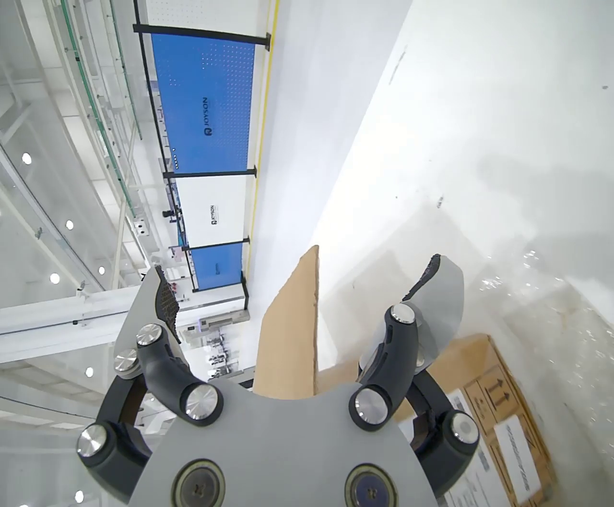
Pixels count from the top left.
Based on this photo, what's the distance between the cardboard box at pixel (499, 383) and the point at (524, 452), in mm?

44 mm

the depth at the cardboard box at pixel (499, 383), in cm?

15.2 cm

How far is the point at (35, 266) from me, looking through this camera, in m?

3.377 m

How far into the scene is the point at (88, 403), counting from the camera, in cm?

399.6 cm

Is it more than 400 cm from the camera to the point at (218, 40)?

no

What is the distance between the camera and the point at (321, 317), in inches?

19.3 in

